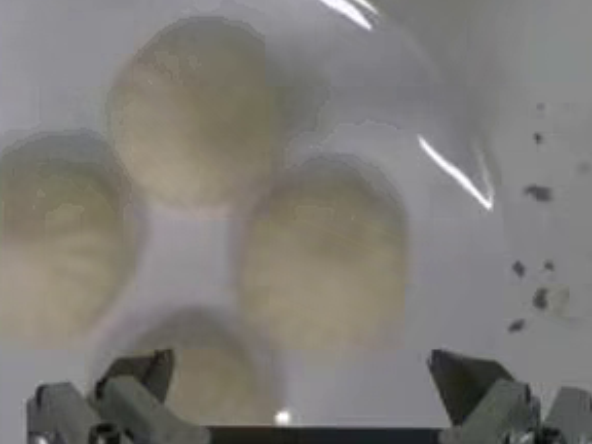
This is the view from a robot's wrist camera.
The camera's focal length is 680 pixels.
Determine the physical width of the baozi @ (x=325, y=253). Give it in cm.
Just about 7.7 centimetres.

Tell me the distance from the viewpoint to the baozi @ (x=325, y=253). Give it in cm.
The camera is 30.7 centimetres from the baozi @ (x=325, y=253).

